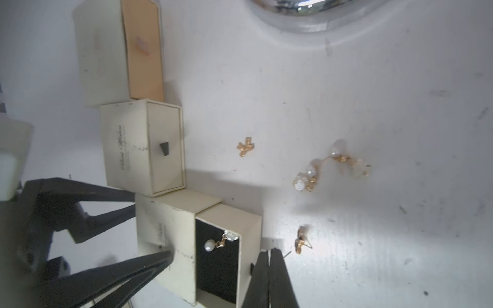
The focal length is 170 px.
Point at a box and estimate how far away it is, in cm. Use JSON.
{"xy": [142, 124], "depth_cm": 14.7}
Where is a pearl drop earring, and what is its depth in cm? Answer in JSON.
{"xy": [211, 244], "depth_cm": 15.1}
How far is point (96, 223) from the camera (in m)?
0.17
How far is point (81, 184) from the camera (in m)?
0.16
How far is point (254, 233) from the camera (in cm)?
13.3
